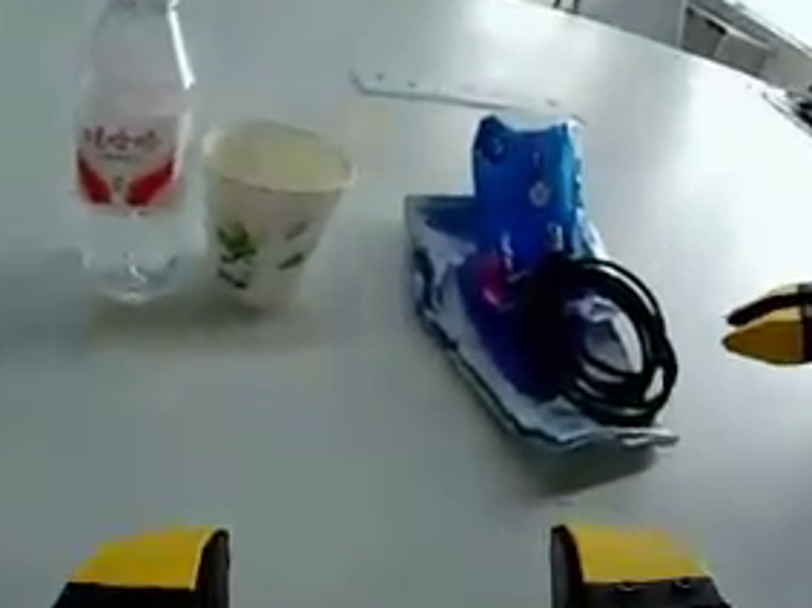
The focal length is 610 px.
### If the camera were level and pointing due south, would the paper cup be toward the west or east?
east

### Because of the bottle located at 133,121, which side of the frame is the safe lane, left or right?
right

